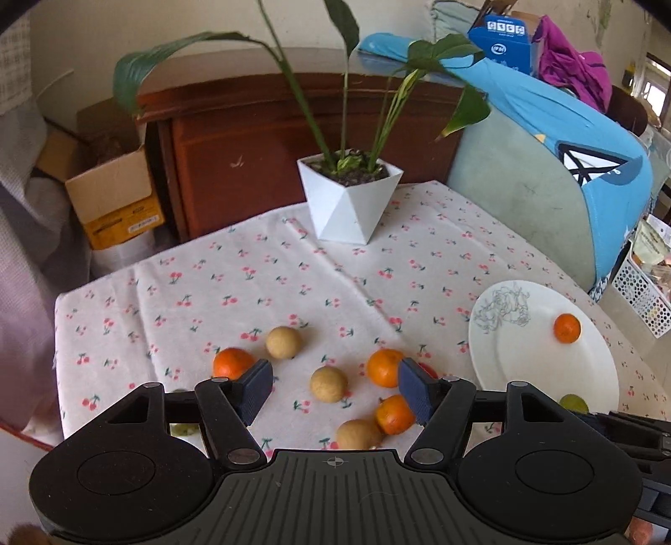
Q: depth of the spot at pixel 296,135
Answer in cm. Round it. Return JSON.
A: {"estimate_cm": 32}
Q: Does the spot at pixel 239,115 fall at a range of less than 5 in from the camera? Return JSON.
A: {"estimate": false}
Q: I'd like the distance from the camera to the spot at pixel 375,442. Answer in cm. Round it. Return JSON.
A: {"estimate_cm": 19}
